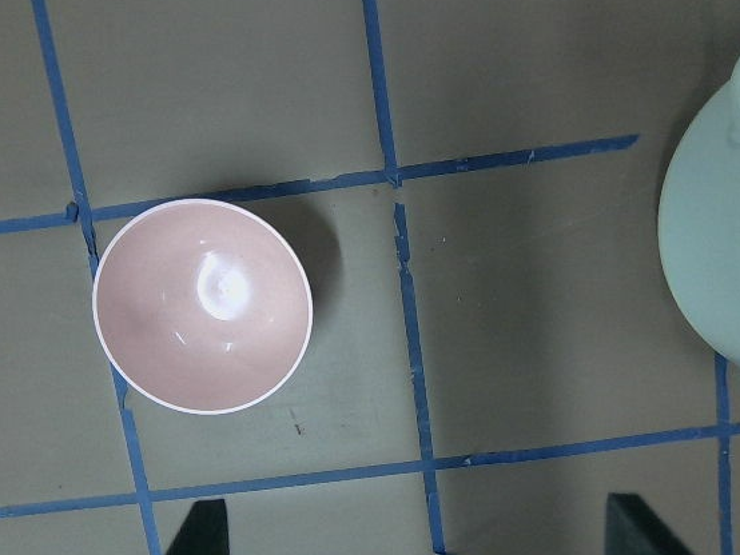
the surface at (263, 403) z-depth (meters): 0.499
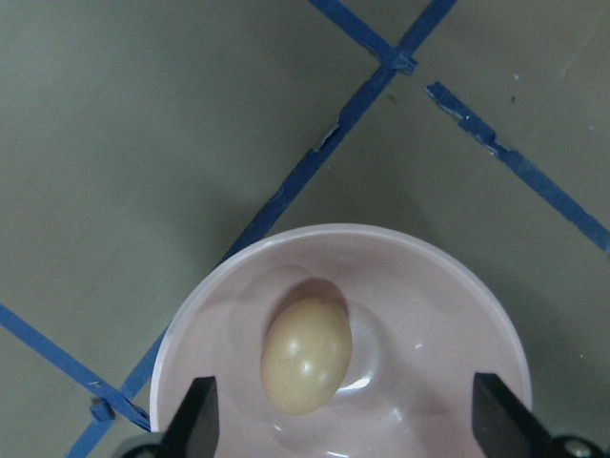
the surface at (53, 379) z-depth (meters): 0.240
